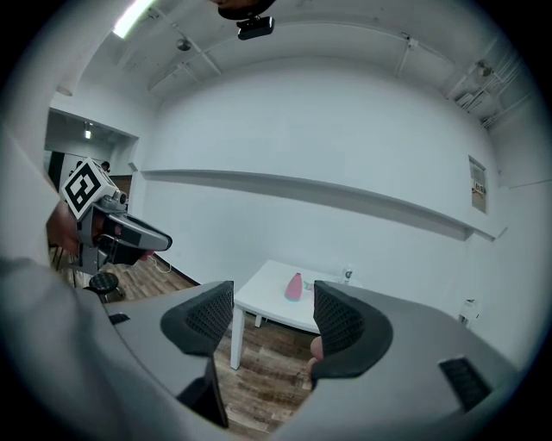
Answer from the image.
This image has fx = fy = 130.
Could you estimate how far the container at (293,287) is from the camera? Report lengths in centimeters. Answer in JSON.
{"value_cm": 63.4}

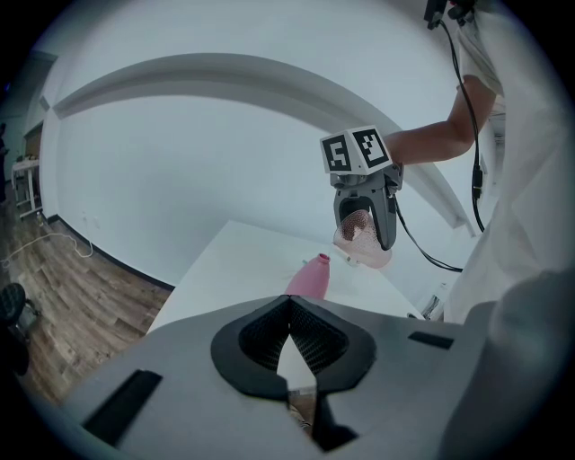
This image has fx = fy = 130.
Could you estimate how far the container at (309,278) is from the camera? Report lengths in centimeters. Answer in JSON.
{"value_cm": 26.1}

